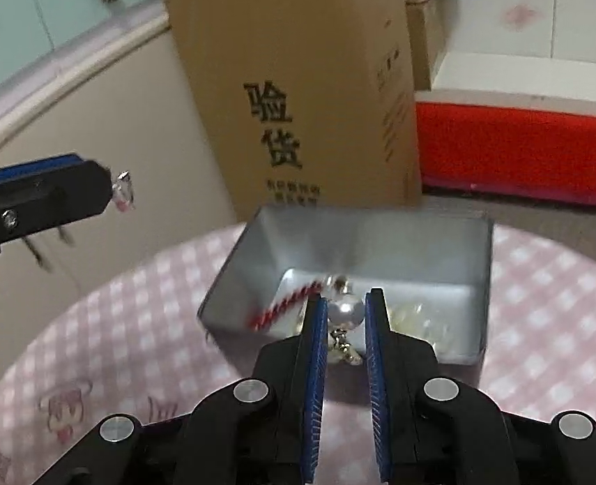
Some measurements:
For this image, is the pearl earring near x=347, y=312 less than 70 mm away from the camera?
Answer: No
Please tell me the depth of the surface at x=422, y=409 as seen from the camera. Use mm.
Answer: Depth: 74 mm.
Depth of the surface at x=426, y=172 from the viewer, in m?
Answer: It's 1.285 m away.
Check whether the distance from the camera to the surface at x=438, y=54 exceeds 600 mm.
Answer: Yes
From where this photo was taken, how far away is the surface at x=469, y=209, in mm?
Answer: About 1307 mm.
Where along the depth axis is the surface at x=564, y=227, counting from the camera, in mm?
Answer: Maybe 1156 mm.
